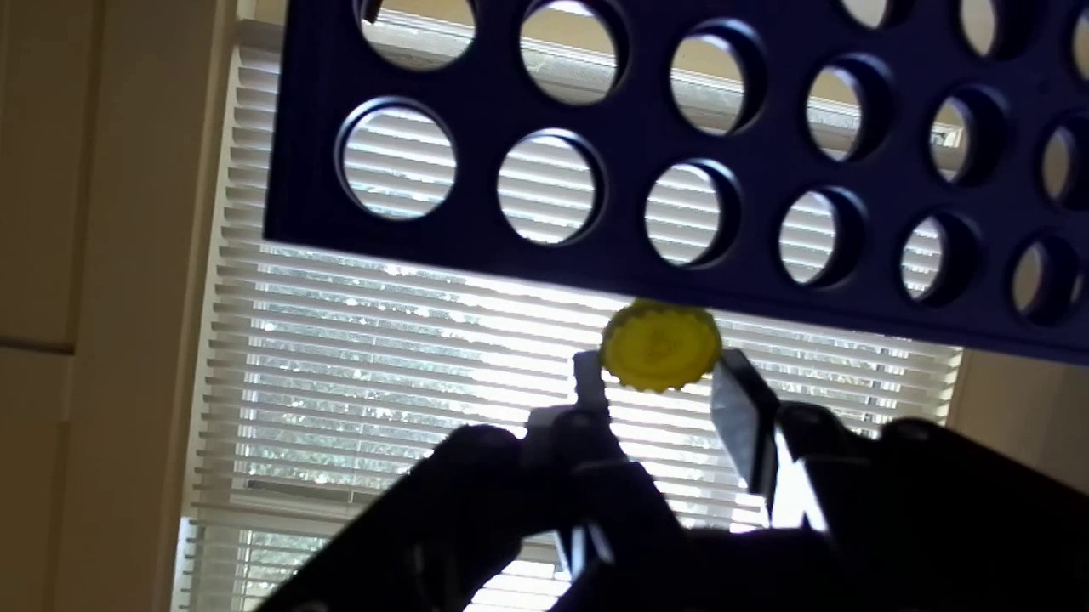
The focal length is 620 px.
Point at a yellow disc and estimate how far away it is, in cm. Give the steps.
Pixel: (659, 347)
Endpoints: (602, 338), (720, 358)
Size in pixels = sqrt((720 - 602)^2 + (358 - 338)^2) = 120 px
Actual size: about 3.1 cm
Distance = focal length * actual size / size in pixels = 620 * 3.1 / 120 = 16.0 cm
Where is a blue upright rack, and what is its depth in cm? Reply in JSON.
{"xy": [626, 145], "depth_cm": 14.7}
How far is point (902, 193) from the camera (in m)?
0.16
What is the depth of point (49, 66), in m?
0.65
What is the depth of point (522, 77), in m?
0.14
